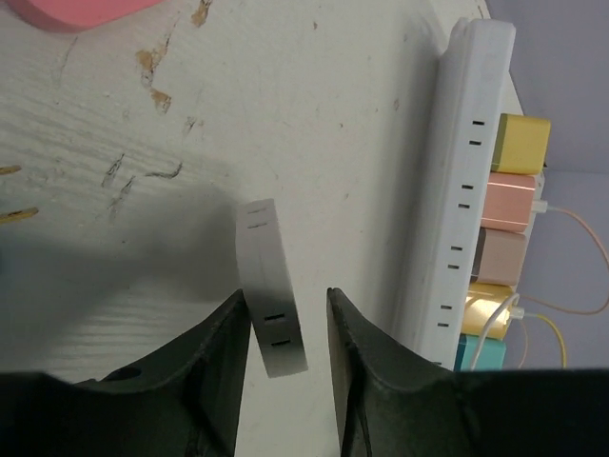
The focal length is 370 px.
Hit the pink plug at 60,16 sideways toward the farthest side edge of the frame. Which way is that, right or left? right
Nudging the pink plug at 60,16 sideways with fingers on its left side in the camera's view: toward the gripper or away from the gripper? toward the gripper
Adding atmospheric haze in post, where far objects fade toward gray, which of the pink plug at 60,16 or the yellow plug at 523,135 would fade more toward gray? the yellow plug
